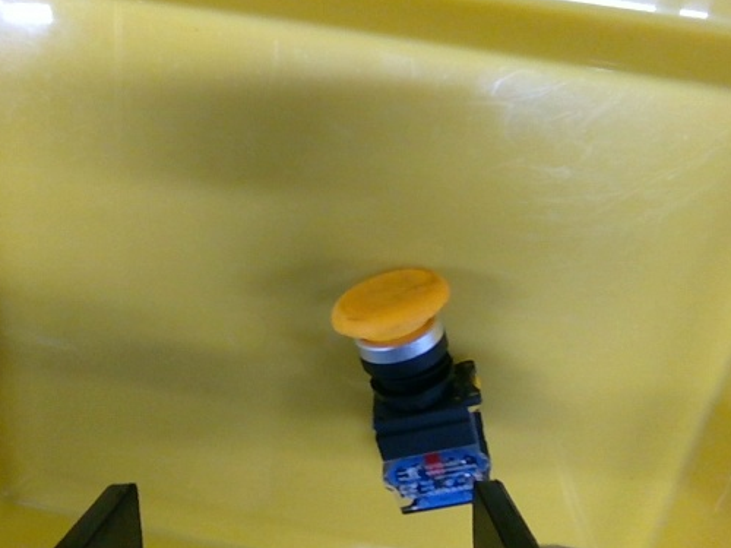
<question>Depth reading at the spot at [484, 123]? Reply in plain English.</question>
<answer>Around 7.0 inches.</answer>
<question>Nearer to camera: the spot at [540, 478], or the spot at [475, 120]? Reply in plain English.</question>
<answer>The spot at [475, 120], by the look of it.</answer>
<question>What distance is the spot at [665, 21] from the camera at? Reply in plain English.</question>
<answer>Estimated at 5.8 inches.</answer>
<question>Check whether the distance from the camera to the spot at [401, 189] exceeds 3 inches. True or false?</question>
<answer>True.</answer>
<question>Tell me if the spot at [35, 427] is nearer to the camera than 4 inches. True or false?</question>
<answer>False.</answer>
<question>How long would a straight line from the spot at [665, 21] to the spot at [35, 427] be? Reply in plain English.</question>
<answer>~10.5 inches</answer>
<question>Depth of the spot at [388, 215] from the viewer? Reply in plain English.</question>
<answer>7.5 inches.</answer>
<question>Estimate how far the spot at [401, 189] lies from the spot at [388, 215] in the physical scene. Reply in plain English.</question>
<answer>Around 0.4 inches.</answer>
